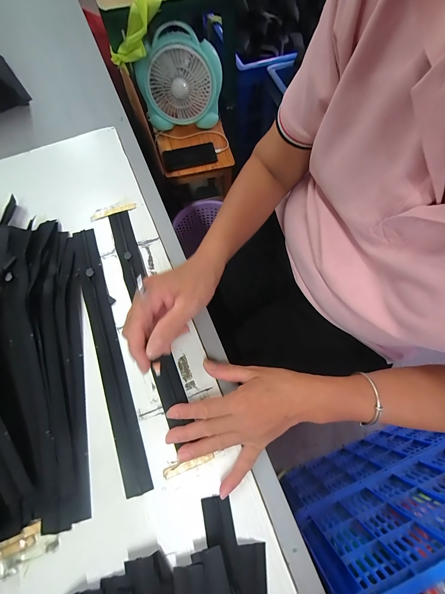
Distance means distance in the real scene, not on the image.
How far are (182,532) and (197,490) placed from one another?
0.136ft

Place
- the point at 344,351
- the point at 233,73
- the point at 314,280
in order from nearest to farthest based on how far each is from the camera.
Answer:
the point at 314,280
the point at 344,351
the point at 233,73

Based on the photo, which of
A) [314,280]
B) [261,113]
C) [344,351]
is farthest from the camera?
[261,113]

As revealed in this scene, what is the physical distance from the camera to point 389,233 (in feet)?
0.826

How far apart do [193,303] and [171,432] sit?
0.515 feet

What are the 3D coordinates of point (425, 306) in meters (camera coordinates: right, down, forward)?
(0.193, 0.009, 0.252)

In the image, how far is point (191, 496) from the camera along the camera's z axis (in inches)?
11.60

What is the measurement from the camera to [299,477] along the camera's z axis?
85.1 centimetres

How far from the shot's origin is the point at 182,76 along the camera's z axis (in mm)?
747

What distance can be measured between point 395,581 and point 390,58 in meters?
0.645

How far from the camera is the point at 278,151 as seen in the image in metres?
0.367

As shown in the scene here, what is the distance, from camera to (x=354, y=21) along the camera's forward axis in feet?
0.644

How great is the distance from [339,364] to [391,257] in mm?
248

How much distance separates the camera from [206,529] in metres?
0.284

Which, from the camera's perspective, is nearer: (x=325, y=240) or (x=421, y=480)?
(x=325, y=240)

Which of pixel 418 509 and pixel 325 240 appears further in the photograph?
pixel 418 509

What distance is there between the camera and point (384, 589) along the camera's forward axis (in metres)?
0.390

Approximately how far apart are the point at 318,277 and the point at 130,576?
0.391 m

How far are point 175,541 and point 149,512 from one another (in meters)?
0.040

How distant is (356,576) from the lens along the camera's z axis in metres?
0.453

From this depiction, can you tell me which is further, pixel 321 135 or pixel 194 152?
pixel 194 152

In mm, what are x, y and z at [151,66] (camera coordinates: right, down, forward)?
(-193, -629, 721)

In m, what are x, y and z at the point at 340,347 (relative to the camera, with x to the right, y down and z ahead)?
(0.211, 0.089, 0.471)
